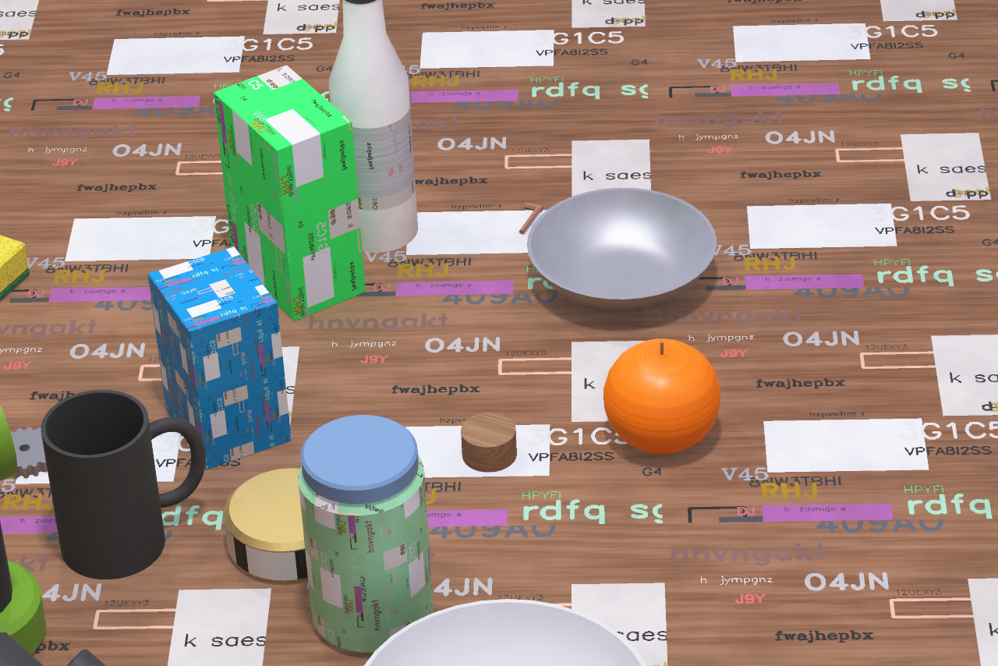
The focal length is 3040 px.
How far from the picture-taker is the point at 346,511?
1.911 metres

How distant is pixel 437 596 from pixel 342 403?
220 mm

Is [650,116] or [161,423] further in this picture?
[650,116]

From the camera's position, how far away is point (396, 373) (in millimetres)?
2222

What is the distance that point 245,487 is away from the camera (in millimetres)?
2073

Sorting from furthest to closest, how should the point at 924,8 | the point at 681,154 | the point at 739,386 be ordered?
the point at 924,8
the point at 681,154
the point at 739,386

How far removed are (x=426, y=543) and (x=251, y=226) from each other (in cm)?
40.5

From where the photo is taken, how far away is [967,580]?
2.024m

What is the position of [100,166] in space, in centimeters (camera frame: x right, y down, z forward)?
(-32.1, -13.4, 244.9)

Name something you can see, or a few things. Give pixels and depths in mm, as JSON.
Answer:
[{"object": "bowl", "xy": [621, 248], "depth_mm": 2327}, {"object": "jar", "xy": [365, 530], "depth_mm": 1918}]

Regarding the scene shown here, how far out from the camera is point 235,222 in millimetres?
2304

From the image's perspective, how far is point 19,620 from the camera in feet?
6.487

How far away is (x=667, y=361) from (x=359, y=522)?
0.966 ft

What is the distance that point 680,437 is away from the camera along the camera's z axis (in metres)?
2.102

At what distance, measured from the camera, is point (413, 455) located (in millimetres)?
1924

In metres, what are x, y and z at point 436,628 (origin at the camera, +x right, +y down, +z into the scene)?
(-0.040, 0.189, 1.946)

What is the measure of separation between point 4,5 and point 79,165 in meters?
0.267

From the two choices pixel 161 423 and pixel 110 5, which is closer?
pixel 161 423
